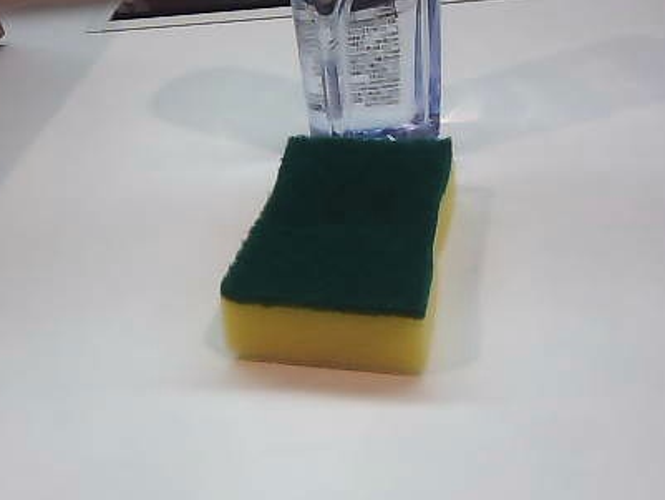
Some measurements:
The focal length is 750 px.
### Tell me the distance between the camera and point <35, 374>. Answer in centimeters.
26.6 cm

### Estimate depth: point <650, 60>. Answer in centimeters.
39.8 cm

### Point <591, 318> or point <123, 148>: which one is farther away from the camera?
Point <123, 148>

### How far is the yellow sponge at <344, 253> from where the picture was taken? Answer in centimeters.
26.1 cm

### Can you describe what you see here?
A two-layer sponge, with a dark green scouring pad on top and a yellow body below, lies on a plain white surface. Behind it stands a clear, bluish plastic container with printed text on it. Soft shadows and reflections fall across the surface around them.

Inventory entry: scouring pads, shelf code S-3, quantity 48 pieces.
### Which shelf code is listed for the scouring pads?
The listed shelf code is S-3.

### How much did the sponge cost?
I can't tell the sponge's price from the photo.

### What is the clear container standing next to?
It is standing right behind the sponge with the green scouring top.

